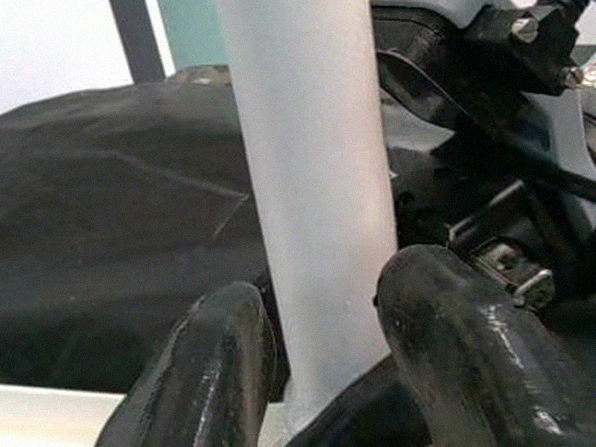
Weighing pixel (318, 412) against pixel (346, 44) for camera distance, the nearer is pixel (346, 44).
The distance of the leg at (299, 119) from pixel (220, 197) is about 268 mm.
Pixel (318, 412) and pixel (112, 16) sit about 781 mm from each other.
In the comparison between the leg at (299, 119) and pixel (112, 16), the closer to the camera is the leg at (299, 119).
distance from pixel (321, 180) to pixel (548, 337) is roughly 77 mm
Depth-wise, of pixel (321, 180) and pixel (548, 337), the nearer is pixel (548, 337).
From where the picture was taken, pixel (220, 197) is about 396 mm away.
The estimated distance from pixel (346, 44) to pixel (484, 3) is 39 mm.
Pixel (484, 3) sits 141 mm from the camera.
